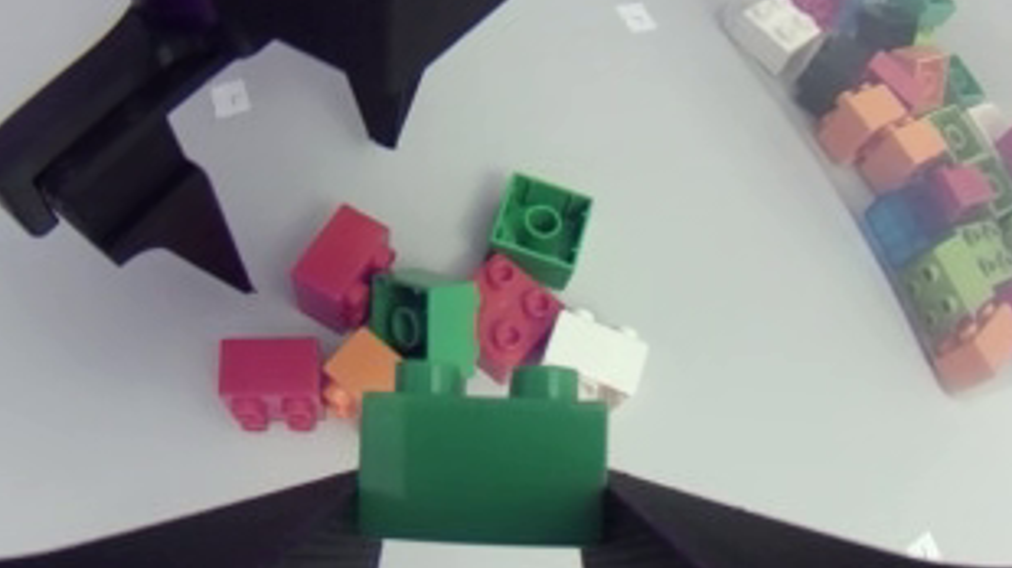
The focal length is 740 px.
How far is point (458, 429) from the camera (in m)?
0.093
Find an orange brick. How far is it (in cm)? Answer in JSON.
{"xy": [363, 363], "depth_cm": 22.5}
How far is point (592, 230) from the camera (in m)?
0.292
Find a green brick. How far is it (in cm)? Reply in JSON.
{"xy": [478, 461], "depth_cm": 9.2}
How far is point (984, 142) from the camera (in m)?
0.222
